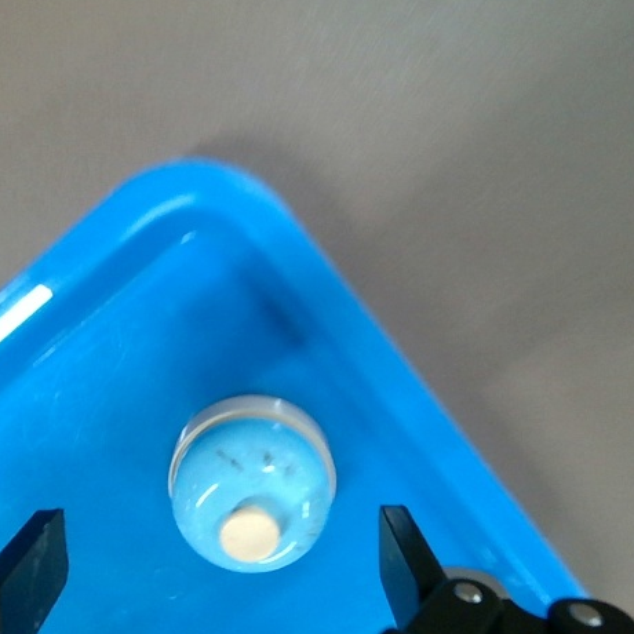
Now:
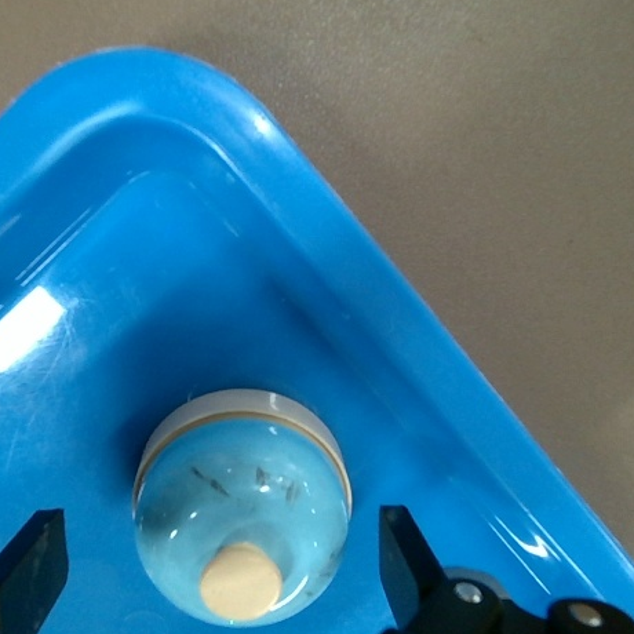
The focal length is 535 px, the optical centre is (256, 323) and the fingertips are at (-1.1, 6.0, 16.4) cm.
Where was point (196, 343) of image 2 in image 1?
[221, 359]
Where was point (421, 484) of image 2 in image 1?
[389, 473]
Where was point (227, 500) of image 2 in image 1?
[241, 475]
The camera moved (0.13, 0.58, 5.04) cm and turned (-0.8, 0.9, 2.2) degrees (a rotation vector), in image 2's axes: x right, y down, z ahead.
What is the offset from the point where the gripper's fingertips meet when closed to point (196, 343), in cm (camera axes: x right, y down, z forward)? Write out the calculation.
Same point in image 1: (221, 359)
Lens distortion: small
Corrected for the turn = (221, 359) rotated by (0.8, -0.9, -2.2) degrees = (214, 353)
Shift in x = 214 - 196 = 18 px
Pixels from centre = 214 - 256 = -42 px
Depth = (focal length · move right - pixels from centre · move ahead) / shift = (535 · 0.13 - (-42) · 5.04) / 18 = (69.55 - (-211.68)) / 18 = 281.23 / 18 = 15.6 cm
Right of the camera = (x - centre x) · depth / focal length = (196 - 256) · 15.6 / 535 = -1.7 cm
Down from the camera = (y - centre y) · depth / focal length = (343 - 323) · 15.6 / 535 = 0.6 cm
Offset = (right, down, depth) - fingertips = (-1.7, 0.6, 15.6) - (-1.1, 6.0, 16.4) = (-0.6, -5.4, -0.8) cm
Between the fingers? no
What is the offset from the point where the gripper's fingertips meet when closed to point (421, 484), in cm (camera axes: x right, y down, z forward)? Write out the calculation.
Same point in image 1: (389, 473)
Lens distortion: small
Corrected for the turn = (389, 473) rotated by (0.8, -0.9, -2.2) degrees = (385, 459)
Shift in x = 385 - 421 = -36 px
Pixels from centre = 385 - 256 = 129 px
Depth = (focal length · move right - pixels from centre · move ahead) / shift = (535 · 0.13 - 129 · 5.04) / (-36) = (69.55 - 650.16) / (-36) = -580.61 / (-36) = 16.1 cm
Right of the camera = (x - centre x) · depth / focal length = (421 - 256) · 16.1 / 535 = 5.0 cm
Down from the camera = (y - centre y) · depth / focal length = (484 - 323) · 16.1 / 535 = 4.8 cm
Offset = (right, down, depth) - fingertips = (5.0, 4.8, 16.1) - (-1.1, 6.0, 16.4) = (6.1, -1.2, -0.3) cm
Between the fingers? no
